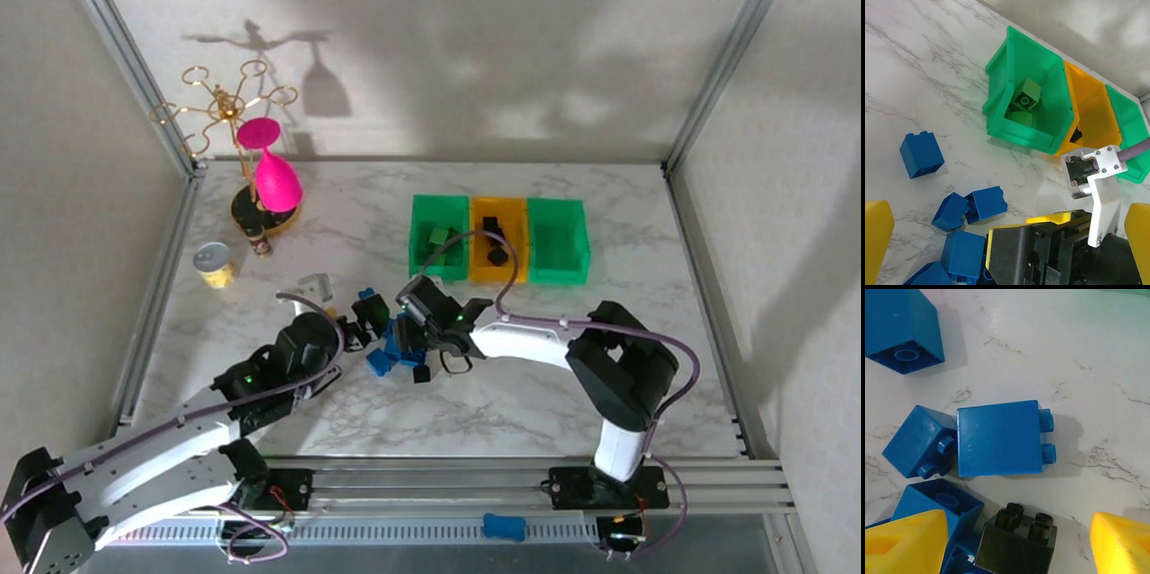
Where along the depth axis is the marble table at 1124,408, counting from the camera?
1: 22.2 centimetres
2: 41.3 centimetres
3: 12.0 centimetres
3
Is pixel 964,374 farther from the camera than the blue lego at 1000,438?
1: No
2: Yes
2
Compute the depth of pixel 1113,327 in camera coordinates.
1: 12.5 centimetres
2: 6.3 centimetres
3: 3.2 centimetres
1
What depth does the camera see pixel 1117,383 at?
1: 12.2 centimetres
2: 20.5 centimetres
1
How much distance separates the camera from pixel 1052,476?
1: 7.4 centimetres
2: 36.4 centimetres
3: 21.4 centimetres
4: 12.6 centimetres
4
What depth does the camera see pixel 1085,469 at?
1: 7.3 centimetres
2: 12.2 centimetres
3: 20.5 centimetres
2
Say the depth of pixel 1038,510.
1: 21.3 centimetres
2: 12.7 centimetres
2
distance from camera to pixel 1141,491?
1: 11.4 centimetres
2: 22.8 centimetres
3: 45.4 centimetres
1
